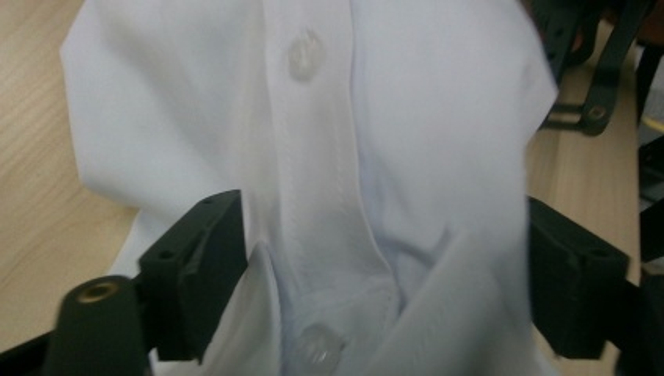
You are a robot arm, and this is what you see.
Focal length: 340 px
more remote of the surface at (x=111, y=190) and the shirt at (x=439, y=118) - the surface at (x=111, y=190)
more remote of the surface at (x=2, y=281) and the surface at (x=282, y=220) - the surface at (x=2, y=281)
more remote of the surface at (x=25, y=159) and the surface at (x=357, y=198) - the surface at (x=25, y=159)
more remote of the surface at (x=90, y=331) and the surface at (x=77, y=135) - the surface at (x=77, y=135)
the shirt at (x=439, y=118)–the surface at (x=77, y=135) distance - 0.116 m
